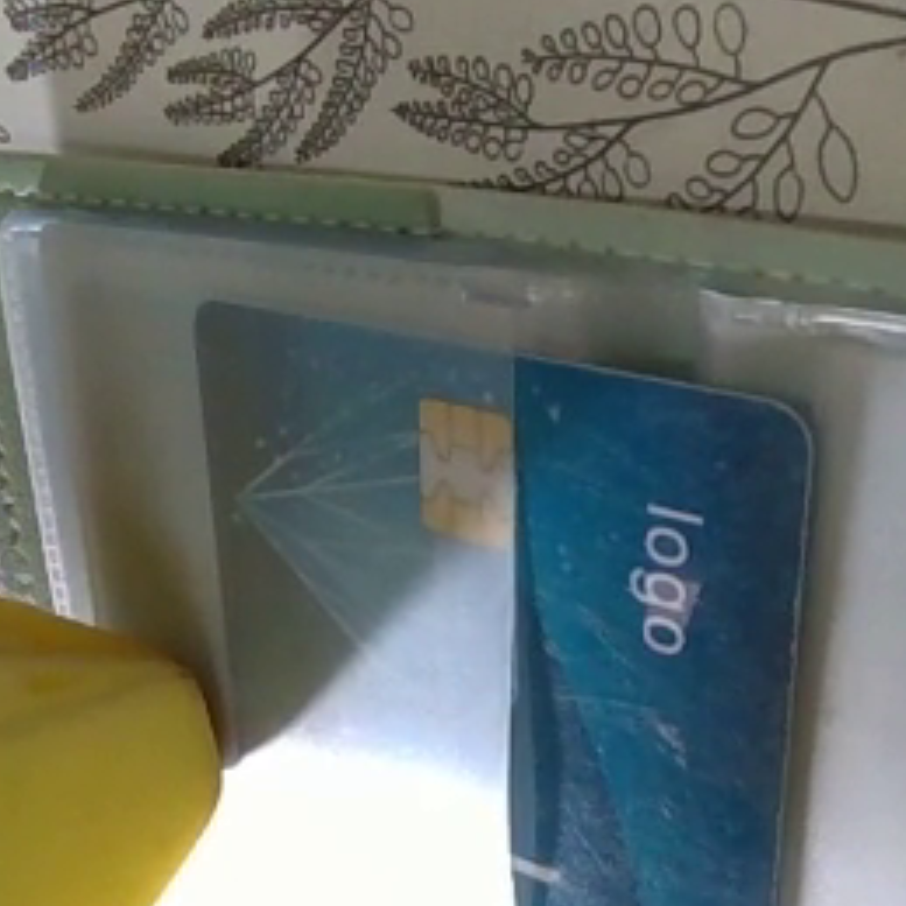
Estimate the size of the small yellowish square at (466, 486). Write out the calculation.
True span ≈ 1.1 cm
Opposite edges: (466, 407), (466, 540)
Apparent span = 540 - 407 = 133 px
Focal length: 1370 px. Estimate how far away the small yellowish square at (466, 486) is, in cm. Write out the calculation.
Depth = focal length * true span / apparent span = 1370 * 1.1 / 133 = 11.3 cm
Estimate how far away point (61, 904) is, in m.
0.111
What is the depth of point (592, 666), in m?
0.103
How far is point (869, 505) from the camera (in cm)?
8.8
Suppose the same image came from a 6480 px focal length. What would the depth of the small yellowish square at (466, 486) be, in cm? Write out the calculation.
Depth = focal length * true span / apparent span = 6480 * 1.1 / 133 = 53.6 cm
